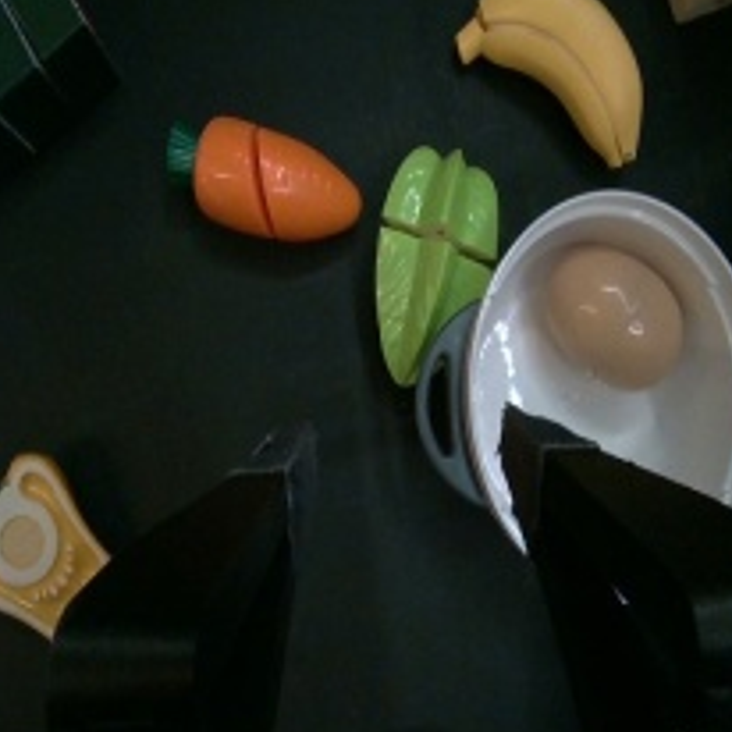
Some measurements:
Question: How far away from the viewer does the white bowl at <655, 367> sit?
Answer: 22.3 centimetres

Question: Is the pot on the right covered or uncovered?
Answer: The pot is uncovered.

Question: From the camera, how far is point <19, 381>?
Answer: 25.8 centimetres

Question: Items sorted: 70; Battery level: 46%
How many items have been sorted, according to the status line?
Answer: 70 items

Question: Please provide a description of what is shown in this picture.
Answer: Several pieces of toy food and a handled pot lie on a dark surface, with the black jaws of a gripper visible at the bottom.

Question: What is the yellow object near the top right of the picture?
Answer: It is a toy banana.

